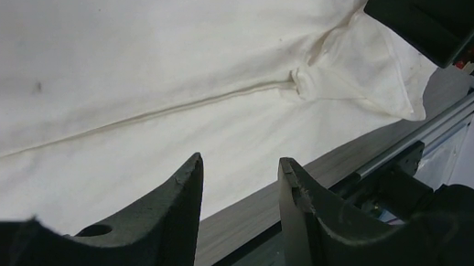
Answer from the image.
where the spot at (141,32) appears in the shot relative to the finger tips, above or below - Above.
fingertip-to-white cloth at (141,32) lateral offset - Left: 5.9 centimeters.
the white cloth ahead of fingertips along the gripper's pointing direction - 8.7 centimeters.
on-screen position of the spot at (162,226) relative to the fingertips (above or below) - Below.
